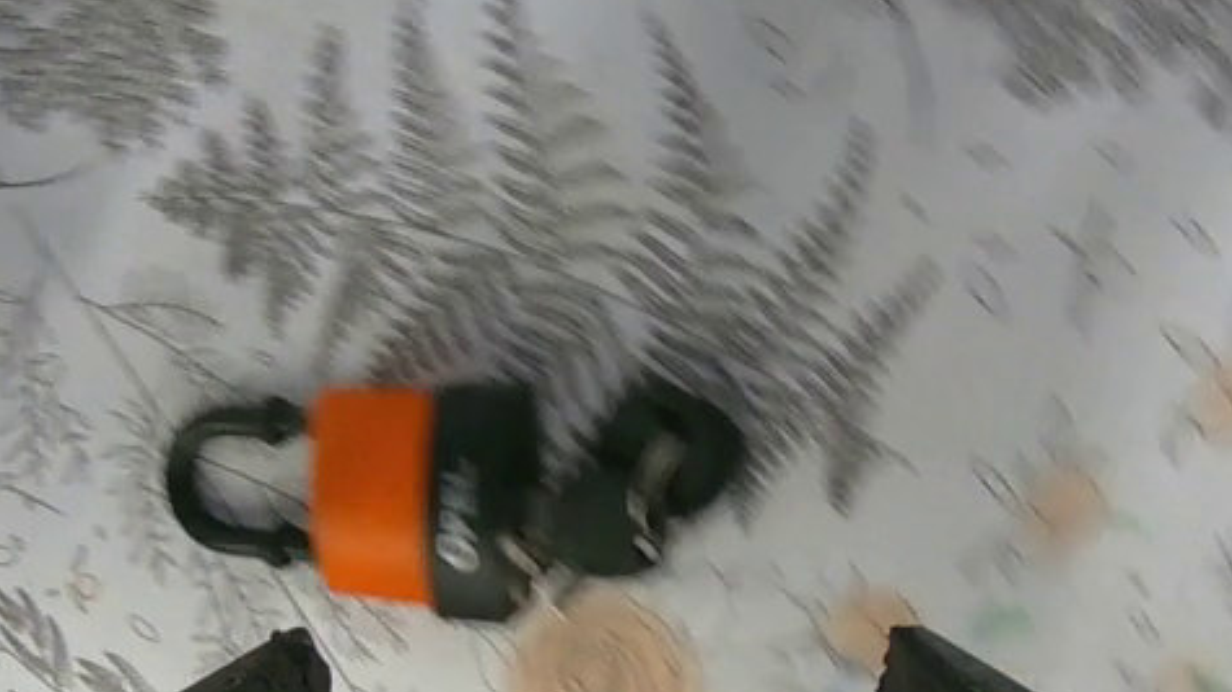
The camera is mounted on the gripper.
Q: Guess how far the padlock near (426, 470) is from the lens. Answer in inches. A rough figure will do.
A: 8 inches
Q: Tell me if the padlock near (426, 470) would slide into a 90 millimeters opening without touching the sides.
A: yes
